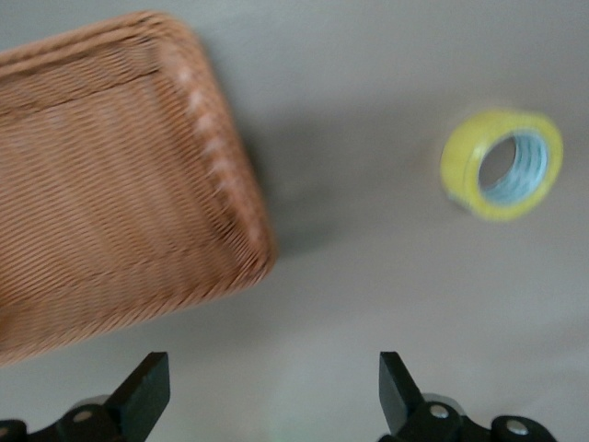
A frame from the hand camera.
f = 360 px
Prompt: From this photo, how wide is the tape?
a: 7.5 cm
b: 12.2 cm
Response: b: 12.2 cm

Prompt: From this vantage point, how far off is the brown basket?
a: 36.6 cm
b: 52.7 cm
Response: a: 36.6 cm

Prompt: How far into the scene is the tape, counting from the camera?
a: 69.5 cm
b: 219.1 cm
c: 39.1 cm
d: 123.4 cm
Response: c: 39.1 cm

